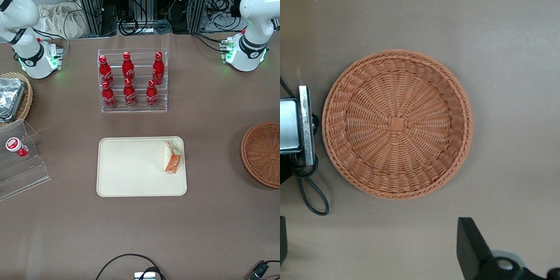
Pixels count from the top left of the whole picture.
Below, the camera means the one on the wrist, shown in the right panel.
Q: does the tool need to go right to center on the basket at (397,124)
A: yes
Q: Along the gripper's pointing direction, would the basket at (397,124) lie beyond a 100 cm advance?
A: no
